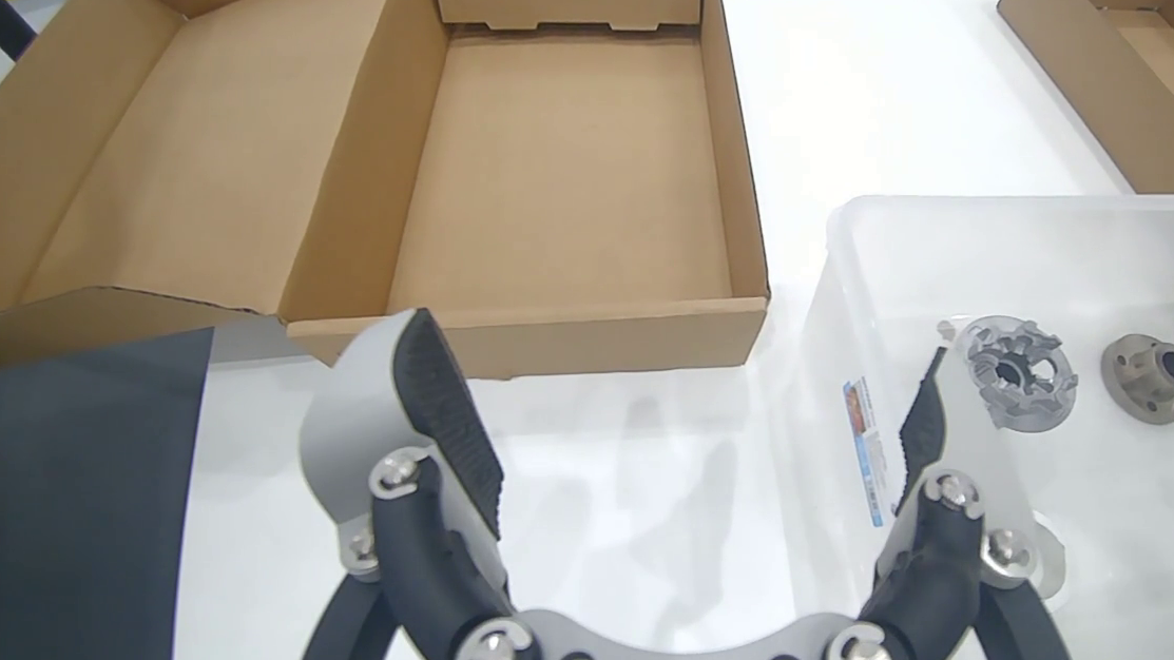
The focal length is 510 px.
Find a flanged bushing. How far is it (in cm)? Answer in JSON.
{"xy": [1151, 381], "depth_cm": 26.5}
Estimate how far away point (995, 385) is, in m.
0.229
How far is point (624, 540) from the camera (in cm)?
24.6
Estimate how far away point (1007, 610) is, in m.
0.075
